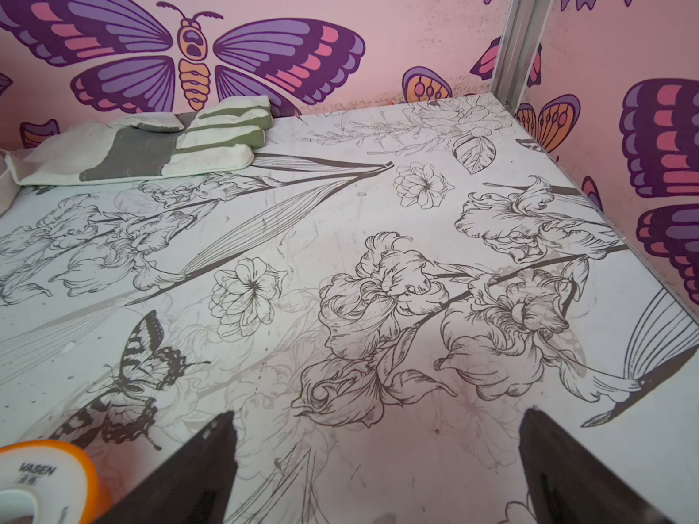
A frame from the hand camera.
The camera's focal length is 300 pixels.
1. Tell me the distance from the viewpoint to the sealing tape. A rough figure will do. Tell me briefly.
Roughly 0.13 m.
2. Where is the sealing tape left-right relative to the gripper fingers, and how far? A rough figure will do. Tell me briefly.
Should be 0.15 m to the left.
3. Tell me the up/down offset of the sealing tape relative to the end effector's line of sight in the wrist image. A rough figure will do. Tell me briefly.
A correction of 0.05 m down.
